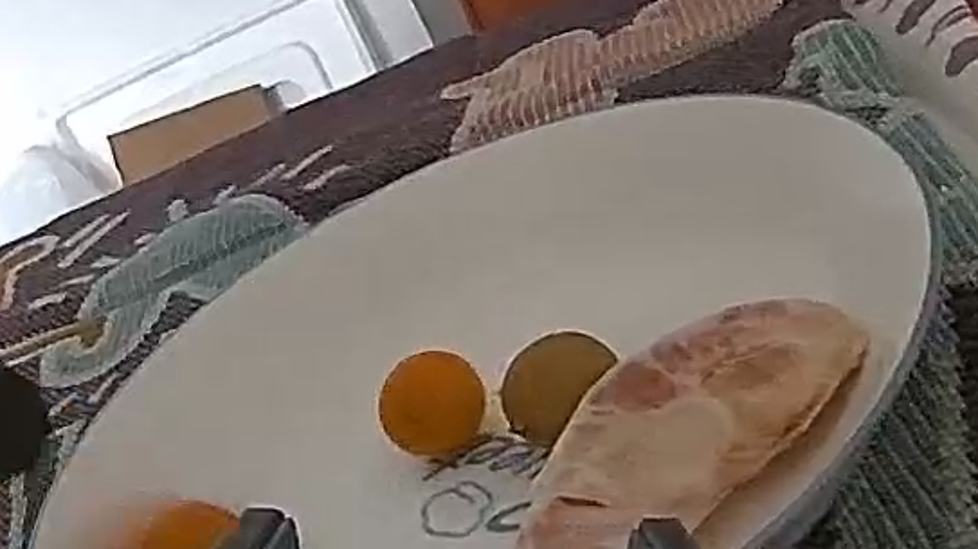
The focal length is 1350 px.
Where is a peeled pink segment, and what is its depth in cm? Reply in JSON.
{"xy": [706, 409], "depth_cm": 25.0}
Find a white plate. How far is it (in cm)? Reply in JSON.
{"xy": [627, 222], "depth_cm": 33.1}
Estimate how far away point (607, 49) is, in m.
0.485
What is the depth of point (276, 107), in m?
1.843
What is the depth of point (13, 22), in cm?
184.0
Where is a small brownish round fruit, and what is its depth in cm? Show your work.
Pixel: (548, 384)
Edges: (513, 428), (586, 333)
Span in pixels = √((586 − 513)² + (428 − 333)²) = 120 px
True span ≈ 2.6 cm
Depth = focal length × true span / span in pixels = 1350 × 2.6 / 120 = 29.2 cm
